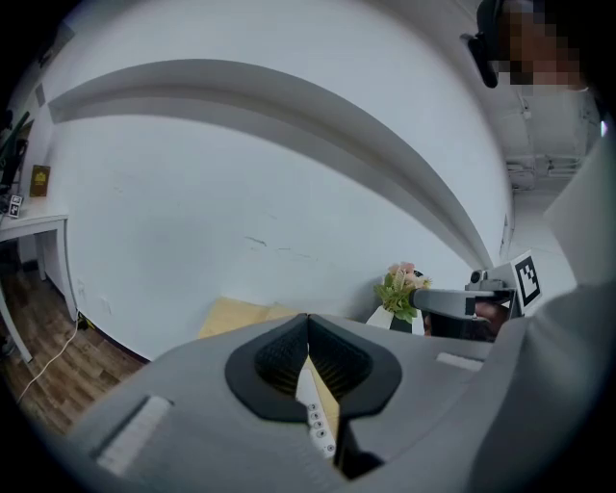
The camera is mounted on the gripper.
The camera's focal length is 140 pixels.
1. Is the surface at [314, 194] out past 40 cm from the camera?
yes
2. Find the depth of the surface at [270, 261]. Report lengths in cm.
The camera is 54.7 cm from the surface at [270, 261].
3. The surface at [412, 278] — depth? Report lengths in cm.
Maybe 35.0 cm.
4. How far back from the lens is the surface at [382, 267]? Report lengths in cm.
Roughly 68.5 cm.
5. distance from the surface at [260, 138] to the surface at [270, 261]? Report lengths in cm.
My estimate is 46.7 cm.
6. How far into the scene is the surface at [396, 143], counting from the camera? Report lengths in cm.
Approximately 43.2 cm.
